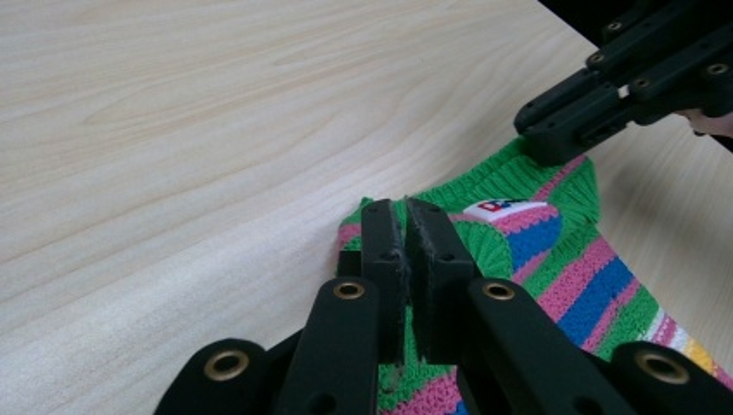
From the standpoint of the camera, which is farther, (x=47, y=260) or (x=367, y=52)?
(x=367, y=52)

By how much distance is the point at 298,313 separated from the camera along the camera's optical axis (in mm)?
147

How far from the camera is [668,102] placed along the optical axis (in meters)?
0.146

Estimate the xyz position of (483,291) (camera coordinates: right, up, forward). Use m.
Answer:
(0.022, -0.016, 0.070)

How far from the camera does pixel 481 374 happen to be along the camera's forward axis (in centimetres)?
6.8

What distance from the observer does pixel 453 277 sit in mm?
74

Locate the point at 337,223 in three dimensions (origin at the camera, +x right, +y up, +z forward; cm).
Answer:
(-1.3, -0.7, 17.4)

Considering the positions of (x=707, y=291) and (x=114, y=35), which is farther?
(x=707, y=291)

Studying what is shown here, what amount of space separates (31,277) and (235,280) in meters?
0.066

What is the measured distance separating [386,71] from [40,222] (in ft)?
0.641

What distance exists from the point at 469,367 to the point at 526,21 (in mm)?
365

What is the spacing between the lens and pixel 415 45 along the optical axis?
271 mm

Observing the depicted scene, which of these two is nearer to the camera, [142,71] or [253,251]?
[253,251]

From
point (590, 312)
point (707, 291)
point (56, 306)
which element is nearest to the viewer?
point (56, 306)

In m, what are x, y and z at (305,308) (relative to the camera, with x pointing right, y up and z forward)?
(-0.024, -0.040, 0.149)

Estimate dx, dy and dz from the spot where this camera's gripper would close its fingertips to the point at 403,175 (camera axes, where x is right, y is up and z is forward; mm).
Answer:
(10, 25, 88)

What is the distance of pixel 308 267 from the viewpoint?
15.8 cm

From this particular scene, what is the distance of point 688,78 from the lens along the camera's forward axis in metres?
0.143

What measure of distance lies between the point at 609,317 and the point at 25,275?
0.244 m

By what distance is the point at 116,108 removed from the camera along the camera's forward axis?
17.2 centimetres

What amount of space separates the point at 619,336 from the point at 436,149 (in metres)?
0.132

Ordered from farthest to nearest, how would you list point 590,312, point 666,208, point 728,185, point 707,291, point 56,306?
point 728,185, point 666,208, point 707,291, point 590,312, point 56,306

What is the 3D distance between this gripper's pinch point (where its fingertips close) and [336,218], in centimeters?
6.6

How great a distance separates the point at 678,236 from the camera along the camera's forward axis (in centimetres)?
24.3

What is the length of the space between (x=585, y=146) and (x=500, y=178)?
0.041m

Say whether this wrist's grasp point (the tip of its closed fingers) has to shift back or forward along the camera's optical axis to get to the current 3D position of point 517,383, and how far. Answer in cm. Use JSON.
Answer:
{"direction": "back", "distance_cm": 6.3}

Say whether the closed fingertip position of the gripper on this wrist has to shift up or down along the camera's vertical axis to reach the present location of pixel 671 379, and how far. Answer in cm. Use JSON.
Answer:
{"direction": "down", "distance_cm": 1.6}
